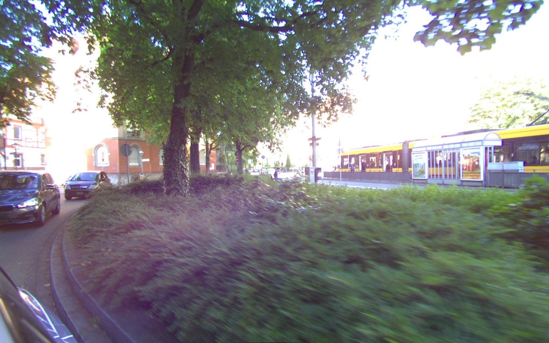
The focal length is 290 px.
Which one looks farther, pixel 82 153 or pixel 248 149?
pixel 82 153

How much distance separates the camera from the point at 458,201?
5.68 meters

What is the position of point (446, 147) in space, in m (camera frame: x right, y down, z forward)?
(11.08, -1.44, 17.93)

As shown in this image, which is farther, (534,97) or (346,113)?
(534,97)

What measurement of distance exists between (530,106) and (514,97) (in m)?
8.04

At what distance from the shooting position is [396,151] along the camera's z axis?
83.0ft

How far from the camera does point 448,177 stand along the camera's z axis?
20236 mm

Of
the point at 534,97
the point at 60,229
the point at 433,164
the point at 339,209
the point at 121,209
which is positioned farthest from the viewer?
the point at 534,97

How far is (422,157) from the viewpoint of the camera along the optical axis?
780 inches

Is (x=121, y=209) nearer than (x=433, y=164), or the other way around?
(x=121, y=209)

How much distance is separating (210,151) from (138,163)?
31.0ft

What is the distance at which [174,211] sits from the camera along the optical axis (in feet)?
20.4

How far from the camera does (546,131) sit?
14.7 metres

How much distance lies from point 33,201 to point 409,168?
24396 mm

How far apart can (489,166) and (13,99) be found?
26042mm

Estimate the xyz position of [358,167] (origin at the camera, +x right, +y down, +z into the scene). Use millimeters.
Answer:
(9656, -347, 31092)

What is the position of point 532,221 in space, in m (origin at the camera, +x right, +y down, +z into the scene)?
(3.46, 0.66, 3.75)

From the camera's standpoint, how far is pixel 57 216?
10083 mm

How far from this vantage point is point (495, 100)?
109 feet

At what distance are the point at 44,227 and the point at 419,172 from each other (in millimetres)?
20773

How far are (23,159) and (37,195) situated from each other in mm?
43521

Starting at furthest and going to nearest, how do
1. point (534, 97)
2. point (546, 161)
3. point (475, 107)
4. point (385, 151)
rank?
point (475, 107) → point (534, 97) → point (385, 151) → point (546, 161)

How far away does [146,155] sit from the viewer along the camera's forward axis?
119ft
